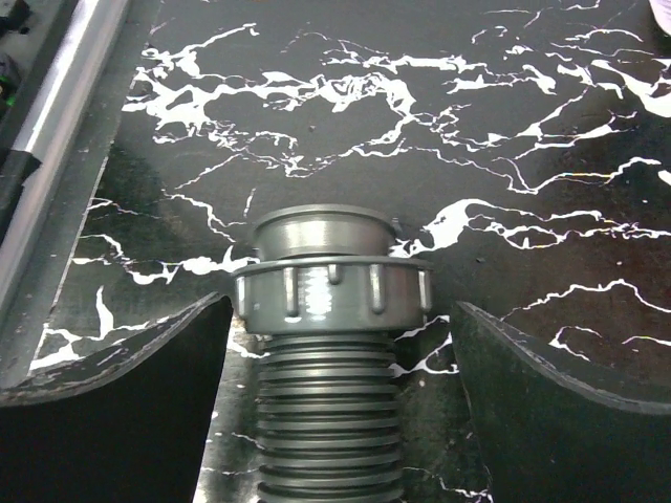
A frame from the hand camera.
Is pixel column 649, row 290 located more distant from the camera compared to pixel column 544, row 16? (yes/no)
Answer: No
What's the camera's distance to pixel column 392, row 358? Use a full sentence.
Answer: The distance from the camera to pixel column 392, row 358 is 12.9 cm.
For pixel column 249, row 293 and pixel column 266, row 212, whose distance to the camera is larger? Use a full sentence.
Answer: When pixel column 249, row 293 and pixel column 266, row 212 are compared by camera distance, the farther is pixel column 266, row 212.
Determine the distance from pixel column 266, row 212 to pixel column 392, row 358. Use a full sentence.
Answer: Pixel column 392, row 358 lies at a distance from pixel column 266, row 212 of about 9.9 cm.
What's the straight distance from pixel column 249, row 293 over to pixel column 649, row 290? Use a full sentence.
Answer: Measured in 3D, the distance from pixel column 249, row 293 to pixel column 649, row 290 is 16.4 cm.
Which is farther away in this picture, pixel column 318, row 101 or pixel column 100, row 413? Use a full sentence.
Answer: Of the two, pixel column 318, row 101 and pixel column 100, row 413, the farther is pixel column 318, row 101.
